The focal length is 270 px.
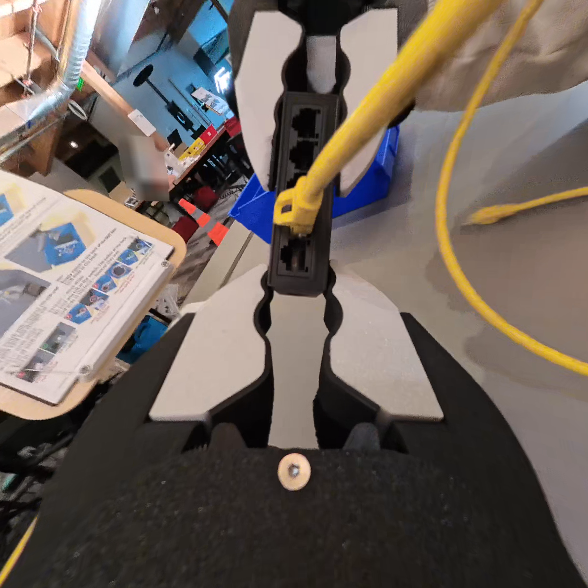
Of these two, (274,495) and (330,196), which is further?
(330,196)

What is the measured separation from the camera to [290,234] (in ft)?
0.345

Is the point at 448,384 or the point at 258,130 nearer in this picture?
the point at 448,384

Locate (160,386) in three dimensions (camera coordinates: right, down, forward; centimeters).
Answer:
(-3.4, 2.3, 7.0)

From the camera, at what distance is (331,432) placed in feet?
0.788

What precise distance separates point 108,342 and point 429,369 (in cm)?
44.3

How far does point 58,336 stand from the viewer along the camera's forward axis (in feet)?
1.286

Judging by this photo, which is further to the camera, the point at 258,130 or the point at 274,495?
the point at 258,130

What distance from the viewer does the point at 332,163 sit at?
0.066 metres

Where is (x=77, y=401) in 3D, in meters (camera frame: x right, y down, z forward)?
(-0.297, 0.146, 0.377)

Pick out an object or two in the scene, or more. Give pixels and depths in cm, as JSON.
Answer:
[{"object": "switch", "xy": [290, 154], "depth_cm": 10.8}, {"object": "table", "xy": [531, 278], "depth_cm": 20.5}]

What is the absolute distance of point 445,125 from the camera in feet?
1.326

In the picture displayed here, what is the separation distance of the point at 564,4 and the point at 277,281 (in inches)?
11.35

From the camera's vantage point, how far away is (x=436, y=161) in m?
0.366

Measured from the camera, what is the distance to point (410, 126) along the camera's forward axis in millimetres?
469

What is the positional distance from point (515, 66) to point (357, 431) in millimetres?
309

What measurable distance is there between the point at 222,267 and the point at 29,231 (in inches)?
13.44

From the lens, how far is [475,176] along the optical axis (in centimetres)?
30.2
